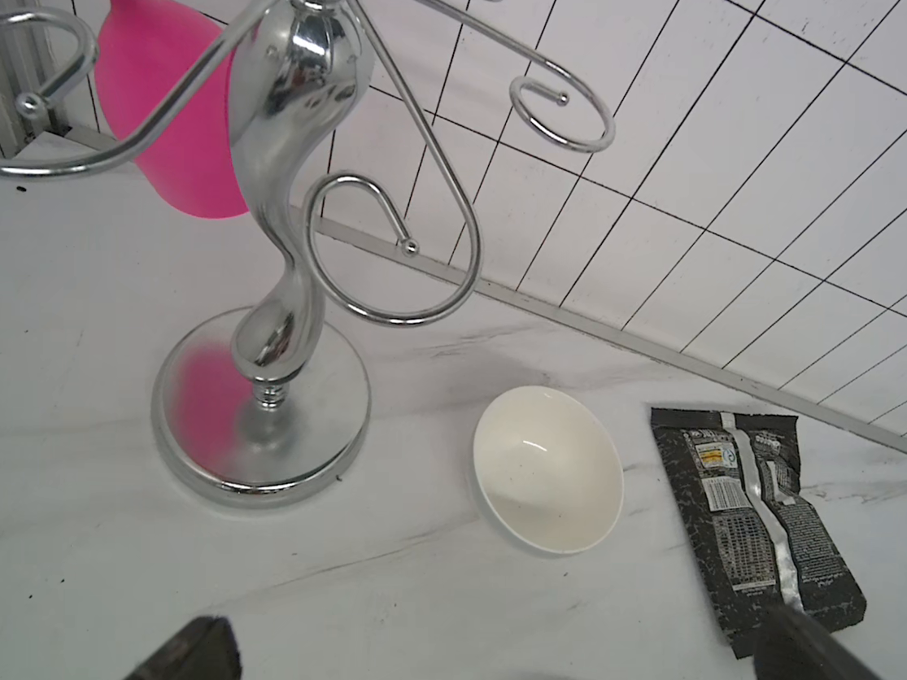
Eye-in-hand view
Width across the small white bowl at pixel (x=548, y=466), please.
Approx. 10.7 cm
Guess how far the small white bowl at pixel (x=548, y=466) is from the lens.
Approx. 44.5 cm
